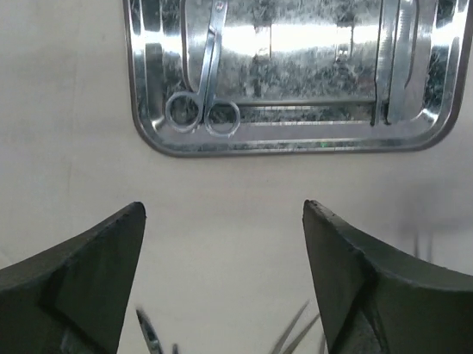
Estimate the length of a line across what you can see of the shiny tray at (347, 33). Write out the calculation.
Physical span ≈ 25.4 cm
Edges: (128, 48), (469, 48)
Span in the image = 469 - 128 = 341 px
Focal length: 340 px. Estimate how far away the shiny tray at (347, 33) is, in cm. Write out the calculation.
Distance from the camera = focal length · physical span / span in the image = 340 · 25.4 / 341 = 25.3 cm
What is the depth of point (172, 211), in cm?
26.8
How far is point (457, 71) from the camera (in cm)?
25.9
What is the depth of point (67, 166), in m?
0.250
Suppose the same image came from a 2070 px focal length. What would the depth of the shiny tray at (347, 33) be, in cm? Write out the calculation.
Distance from the camera = focal length · physical span / span in the image = 2070 · 25.4 / 341 = 154.2 cm
